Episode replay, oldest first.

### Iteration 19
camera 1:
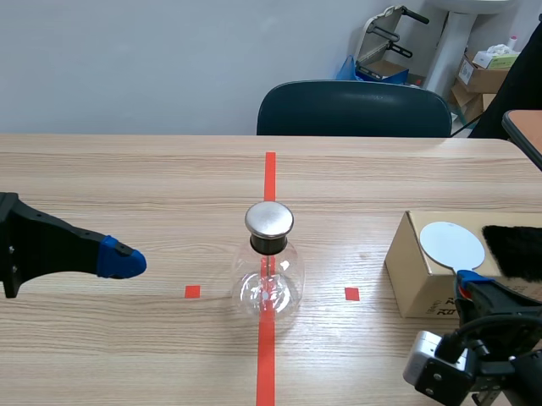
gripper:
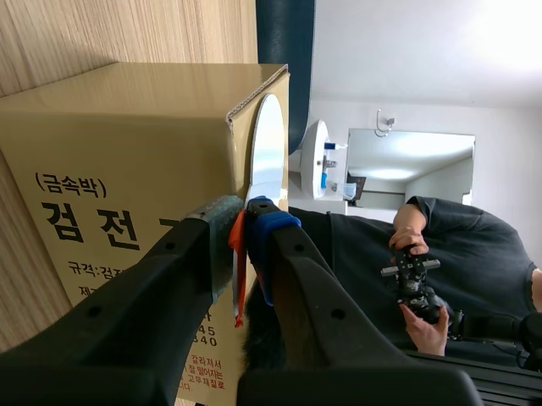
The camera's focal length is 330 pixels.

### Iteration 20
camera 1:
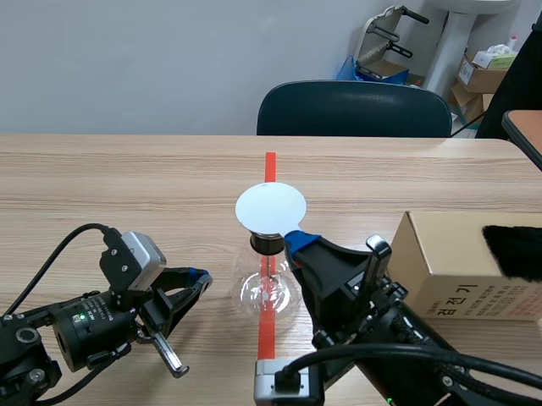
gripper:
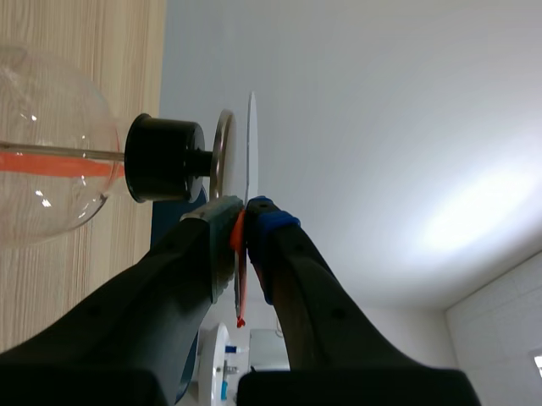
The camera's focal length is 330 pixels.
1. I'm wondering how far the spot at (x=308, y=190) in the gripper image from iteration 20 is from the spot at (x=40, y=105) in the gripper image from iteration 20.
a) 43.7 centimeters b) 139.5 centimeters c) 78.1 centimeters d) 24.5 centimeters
b) 139.5 centimeters

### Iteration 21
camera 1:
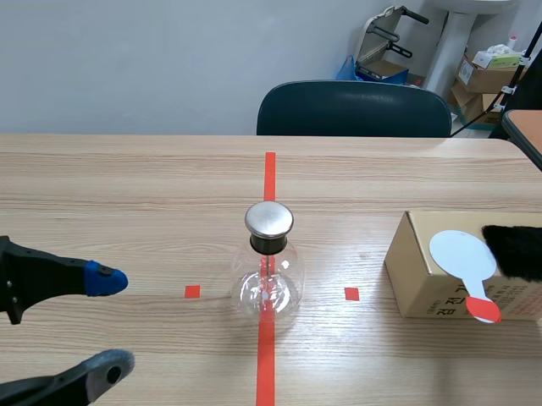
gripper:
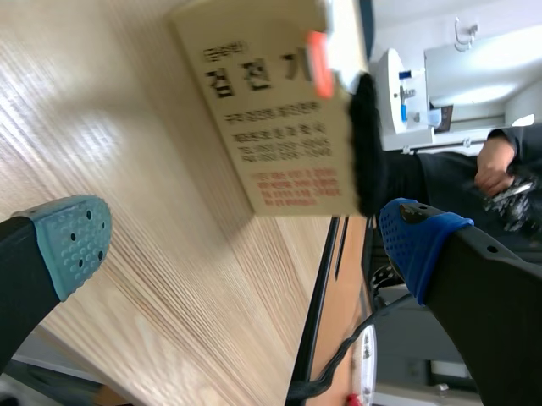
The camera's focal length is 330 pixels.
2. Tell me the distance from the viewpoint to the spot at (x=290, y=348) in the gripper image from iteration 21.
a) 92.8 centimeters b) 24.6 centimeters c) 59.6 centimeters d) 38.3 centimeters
d) 38.3 centimeters
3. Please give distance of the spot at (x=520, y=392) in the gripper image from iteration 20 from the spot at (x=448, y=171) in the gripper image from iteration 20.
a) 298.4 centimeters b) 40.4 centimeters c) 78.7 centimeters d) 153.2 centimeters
d) 153.2 centimeters
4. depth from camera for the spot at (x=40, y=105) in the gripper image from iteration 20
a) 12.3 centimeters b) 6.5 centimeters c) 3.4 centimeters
a) 12.3 centimeters
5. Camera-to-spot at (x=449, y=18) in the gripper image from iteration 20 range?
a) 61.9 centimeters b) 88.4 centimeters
b) 88.4 centimeters
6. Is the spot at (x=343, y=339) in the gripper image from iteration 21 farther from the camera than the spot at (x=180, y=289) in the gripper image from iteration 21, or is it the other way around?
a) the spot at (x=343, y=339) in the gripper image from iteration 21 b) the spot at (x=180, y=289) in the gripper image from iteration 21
a) the spot at (x=343, y=339) in the gripper image from iteration 21
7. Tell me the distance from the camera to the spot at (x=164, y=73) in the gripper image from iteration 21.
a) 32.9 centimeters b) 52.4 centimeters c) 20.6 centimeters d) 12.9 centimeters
c) 20.6 centimeters
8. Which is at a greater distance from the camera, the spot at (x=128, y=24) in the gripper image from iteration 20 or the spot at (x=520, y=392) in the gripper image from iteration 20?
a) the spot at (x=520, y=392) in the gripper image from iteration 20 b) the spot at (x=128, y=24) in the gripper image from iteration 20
a) the spot at (x=520, y=392) in the gripper image from iteration 20
